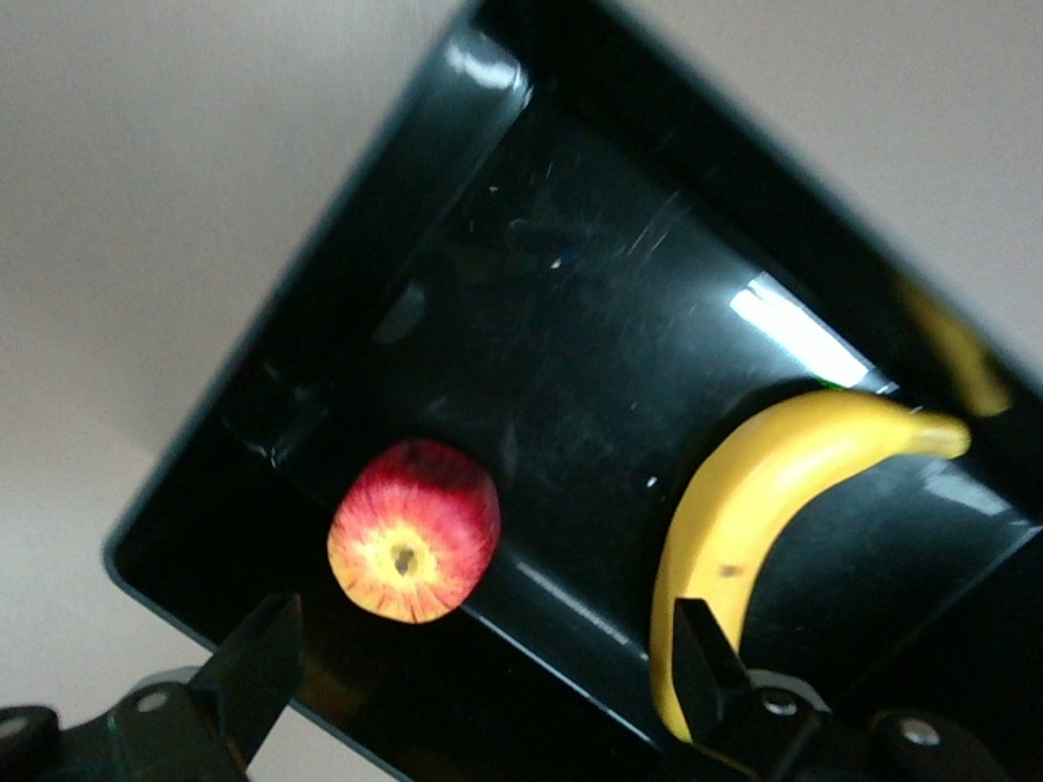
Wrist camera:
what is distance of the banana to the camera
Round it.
25 centimeters

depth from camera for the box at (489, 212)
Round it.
27 centimeters

